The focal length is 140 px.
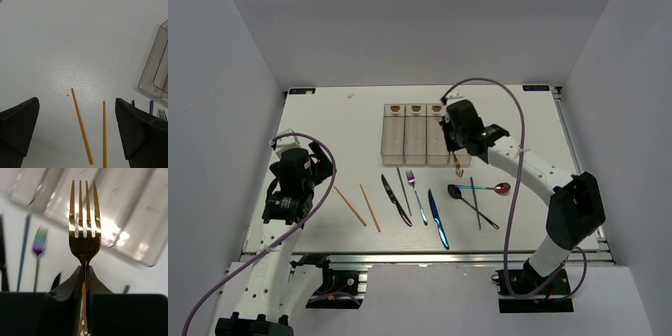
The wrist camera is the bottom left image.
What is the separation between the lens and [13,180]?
0.957 feet

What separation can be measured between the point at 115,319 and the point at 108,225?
0.892 feet

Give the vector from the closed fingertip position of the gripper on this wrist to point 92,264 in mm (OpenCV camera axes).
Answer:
(17, 7, 146)

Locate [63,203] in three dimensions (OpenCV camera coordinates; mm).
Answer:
(-42, -101, 290)

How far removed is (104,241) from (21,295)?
0.869 ft

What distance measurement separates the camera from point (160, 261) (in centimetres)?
28.8

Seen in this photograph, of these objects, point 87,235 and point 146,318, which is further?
point 87,235

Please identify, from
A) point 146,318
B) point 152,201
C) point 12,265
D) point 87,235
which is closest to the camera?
point 146,318

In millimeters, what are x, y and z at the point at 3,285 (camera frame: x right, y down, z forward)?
(-175, 73, 304)

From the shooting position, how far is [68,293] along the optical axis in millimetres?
77

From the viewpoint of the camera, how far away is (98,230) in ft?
0.44

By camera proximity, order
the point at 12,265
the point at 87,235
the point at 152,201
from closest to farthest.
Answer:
the point at 87,235 → the point at 152,201 → the point at 12,265

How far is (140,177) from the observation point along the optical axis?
27.9 centimetres

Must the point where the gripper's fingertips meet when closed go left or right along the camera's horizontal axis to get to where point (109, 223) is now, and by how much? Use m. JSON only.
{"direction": "right", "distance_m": 0.053}

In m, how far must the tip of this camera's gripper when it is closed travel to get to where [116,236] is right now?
0.16

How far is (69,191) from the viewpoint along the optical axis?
0.29m

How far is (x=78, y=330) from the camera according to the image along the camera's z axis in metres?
0.10

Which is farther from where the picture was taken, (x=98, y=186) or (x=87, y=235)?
(x=98, y=186)

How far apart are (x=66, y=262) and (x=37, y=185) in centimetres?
17.2

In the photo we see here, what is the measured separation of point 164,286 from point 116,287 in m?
0.11

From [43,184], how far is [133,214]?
0.20 meters

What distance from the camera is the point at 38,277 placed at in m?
0.30

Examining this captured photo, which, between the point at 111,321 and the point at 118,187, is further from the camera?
the point at 118,187

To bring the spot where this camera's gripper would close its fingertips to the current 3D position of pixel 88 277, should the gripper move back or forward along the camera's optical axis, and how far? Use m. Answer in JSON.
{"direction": "back", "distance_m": 0.042}

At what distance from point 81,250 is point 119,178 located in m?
0.22

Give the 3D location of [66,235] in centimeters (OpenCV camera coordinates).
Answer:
(-3.6, -3.5, 29.3)

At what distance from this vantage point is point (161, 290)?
0.956 ft
